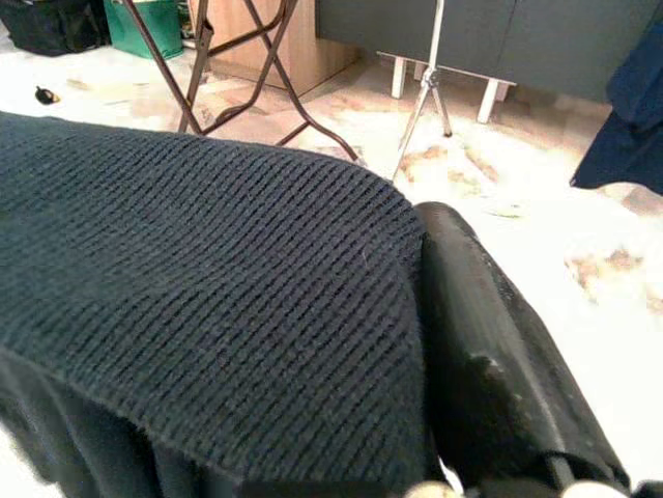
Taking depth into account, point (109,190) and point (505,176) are 1398 millimetres apart.
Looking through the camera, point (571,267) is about 1054 millimetres away.
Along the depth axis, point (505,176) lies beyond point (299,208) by 1259 millimetres.
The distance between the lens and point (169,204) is 71 millimetres.
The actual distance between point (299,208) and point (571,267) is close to 1160 millimetres.
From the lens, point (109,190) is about 73 millimetres away.
